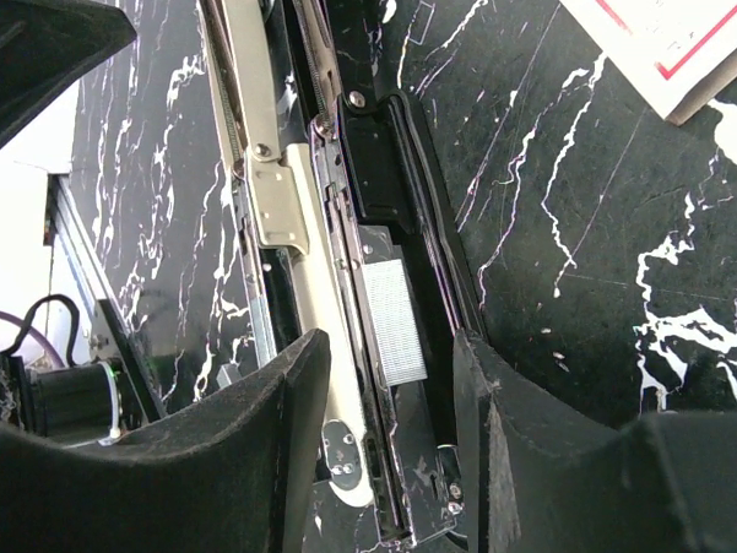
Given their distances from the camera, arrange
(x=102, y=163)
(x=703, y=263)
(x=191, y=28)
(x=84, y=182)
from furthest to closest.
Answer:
1. (x=84, y=182)
2. (x=102, y=163)
3. (x=191, y=28)
4. (x=703, y=263)

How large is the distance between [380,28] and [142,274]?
300mm

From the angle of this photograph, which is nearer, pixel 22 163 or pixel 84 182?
pixel 84 182

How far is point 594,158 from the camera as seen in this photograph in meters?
0.135

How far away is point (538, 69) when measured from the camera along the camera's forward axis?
0.481 ft

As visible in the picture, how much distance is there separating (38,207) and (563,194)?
27.05 inches

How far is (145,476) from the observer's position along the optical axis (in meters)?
0.049

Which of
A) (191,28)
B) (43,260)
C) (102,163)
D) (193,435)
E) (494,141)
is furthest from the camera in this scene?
(43,260)

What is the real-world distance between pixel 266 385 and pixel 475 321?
8.3cm

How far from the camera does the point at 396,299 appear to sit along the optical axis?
0.158 metres

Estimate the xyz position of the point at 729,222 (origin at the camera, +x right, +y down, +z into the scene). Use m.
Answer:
(0.080, -0.012, 0.110)

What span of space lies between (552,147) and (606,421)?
0.248 feet

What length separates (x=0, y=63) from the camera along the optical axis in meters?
0.186

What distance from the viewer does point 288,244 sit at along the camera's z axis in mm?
219

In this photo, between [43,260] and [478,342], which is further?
[43,260]

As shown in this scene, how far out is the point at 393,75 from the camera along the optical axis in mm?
194

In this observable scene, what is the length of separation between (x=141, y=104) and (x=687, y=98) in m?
0.394

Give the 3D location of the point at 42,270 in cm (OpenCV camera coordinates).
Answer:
(-41.1, -0.8, 70.9)

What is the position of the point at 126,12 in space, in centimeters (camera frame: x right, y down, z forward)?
(-18.6, -20.4, 42.8)

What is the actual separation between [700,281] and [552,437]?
2.83 inches

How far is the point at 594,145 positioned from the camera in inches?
5.30

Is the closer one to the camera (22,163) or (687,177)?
(687,177)

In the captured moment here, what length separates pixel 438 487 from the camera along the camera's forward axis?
0.488ft
